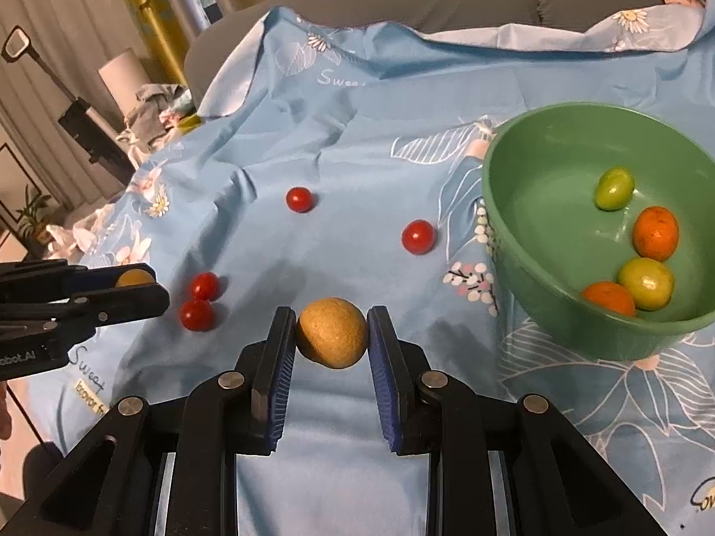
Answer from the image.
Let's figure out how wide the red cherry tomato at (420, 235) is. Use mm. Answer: The width of the red cherry tomato at (420, 235) is 27 millimetres.
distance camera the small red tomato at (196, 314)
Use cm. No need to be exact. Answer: The estimated depth of the small red tomato at (196, 314) from the camera is 27 centimetres.
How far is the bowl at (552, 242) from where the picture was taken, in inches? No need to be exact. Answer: The bowl at (552, 242) lies at roughly 9 inches from the camera.
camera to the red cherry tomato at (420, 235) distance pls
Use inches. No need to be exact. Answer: The camera is separated from the red cherry tomato at (420, 235) by 10 inches.
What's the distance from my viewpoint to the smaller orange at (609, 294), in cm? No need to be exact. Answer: Relative to the camera, the smaller orange at (609, 294) sits at a depth of 14 centimetres.
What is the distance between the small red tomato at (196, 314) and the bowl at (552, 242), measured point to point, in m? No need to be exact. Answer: distance from the small red tomato at (196, 314) to the bowl at (552, 242) is roughly 0.30 metres
